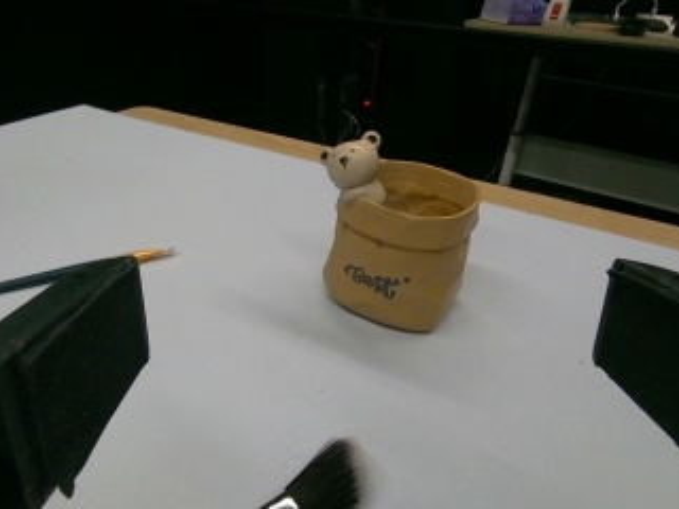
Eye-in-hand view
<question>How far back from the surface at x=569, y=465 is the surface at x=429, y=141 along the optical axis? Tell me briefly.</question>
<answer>by 152.5 cm</answer>
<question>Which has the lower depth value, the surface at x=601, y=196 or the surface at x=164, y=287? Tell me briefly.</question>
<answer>the surface at x=164, y=287</answer>
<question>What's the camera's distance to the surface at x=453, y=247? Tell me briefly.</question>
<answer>That's 24.0 cm.</answer>
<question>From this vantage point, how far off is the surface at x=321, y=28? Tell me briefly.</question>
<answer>Approximately 117.0 cm.</answer>
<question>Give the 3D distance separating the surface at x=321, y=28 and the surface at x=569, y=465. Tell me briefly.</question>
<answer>118.7 cm or so.</answer>
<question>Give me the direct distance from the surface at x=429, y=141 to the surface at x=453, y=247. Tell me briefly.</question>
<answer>My estimate is 156.8 cm.</answer>
